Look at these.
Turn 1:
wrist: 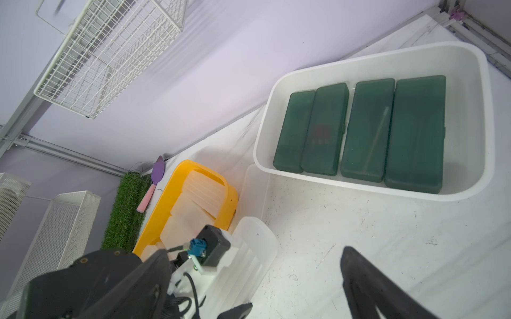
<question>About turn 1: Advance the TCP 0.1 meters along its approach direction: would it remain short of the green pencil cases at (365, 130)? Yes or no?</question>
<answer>Yes</answer>
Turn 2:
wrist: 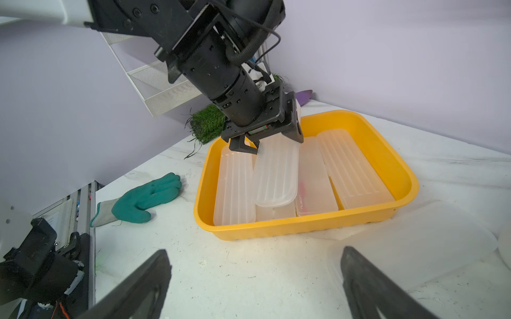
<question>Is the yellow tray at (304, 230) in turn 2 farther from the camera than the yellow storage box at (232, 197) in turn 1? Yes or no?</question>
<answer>No</answer>
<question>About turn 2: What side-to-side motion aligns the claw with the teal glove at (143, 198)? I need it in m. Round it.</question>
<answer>0.27 meters to the left</answer>
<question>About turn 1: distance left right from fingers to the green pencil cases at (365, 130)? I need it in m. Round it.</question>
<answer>0.21 meters to the right</answer>
